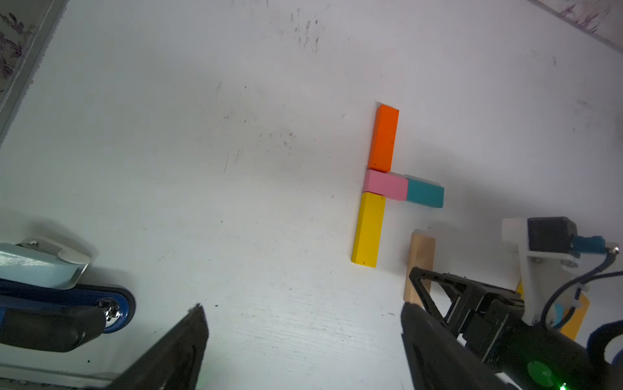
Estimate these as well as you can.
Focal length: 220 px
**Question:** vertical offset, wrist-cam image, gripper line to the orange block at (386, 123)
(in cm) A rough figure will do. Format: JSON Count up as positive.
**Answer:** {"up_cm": 3}

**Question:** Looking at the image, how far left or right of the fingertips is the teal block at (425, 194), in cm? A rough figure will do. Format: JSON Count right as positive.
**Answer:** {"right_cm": 16}

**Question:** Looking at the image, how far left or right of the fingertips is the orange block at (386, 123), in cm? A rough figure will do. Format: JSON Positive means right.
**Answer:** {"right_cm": 11}

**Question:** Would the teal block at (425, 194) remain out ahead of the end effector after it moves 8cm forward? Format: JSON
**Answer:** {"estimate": true}

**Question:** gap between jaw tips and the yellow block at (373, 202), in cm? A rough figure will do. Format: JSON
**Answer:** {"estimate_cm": 22}

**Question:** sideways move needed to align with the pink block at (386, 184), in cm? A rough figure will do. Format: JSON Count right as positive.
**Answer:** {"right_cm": 11}

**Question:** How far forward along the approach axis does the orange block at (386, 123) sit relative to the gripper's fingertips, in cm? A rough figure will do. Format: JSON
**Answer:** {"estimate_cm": 25}

